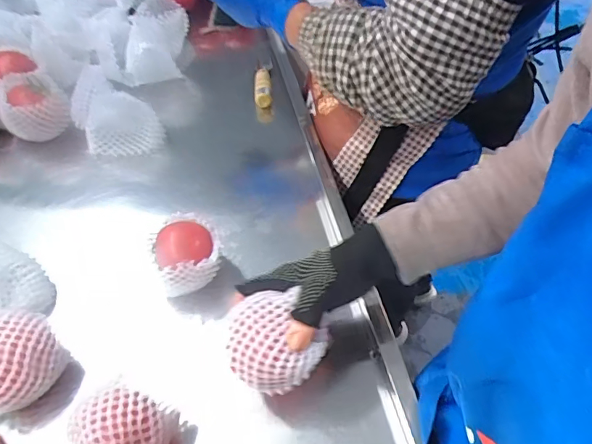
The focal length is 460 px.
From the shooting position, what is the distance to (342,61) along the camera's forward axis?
1.563 feet

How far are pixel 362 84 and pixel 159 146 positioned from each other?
34.4cm

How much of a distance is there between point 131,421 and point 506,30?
1.541 ft

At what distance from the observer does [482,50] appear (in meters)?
0.415

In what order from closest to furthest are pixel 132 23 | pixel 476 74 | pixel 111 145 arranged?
pixel 476 74
pixel 111 145
pixel 132 23

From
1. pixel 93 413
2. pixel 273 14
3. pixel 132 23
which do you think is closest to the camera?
pixel 93 413

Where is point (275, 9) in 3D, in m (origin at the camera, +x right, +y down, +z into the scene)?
(-0.024, -0.261, 0.569)

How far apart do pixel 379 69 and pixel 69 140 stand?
468mm

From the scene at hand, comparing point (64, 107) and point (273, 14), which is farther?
point (64, 107)

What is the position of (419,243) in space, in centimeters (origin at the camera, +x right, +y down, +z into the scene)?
(11.0, 1.9, 40.4)

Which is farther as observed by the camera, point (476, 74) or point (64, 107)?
point (64, 107)

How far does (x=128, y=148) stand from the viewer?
666mm

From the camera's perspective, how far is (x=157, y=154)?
689 millimetres

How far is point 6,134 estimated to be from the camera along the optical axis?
0.681 meters

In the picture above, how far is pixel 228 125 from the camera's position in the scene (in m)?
0.755

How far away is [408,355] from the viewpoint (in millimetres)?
1341

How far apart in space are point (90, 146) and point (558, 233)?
62.8 cm

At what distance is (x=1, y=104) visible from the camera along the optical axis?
2.135 ft

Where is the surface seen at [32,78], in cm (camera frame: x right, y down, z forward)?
(-35.5, -19.4, 65.2)

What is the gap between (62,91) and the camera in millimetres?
677

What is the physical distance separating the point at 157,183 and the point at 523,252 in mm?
584

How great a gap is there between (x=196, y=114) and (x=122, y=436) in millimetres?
516

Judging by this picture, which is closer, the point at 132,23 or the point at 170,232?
the point at 170,232
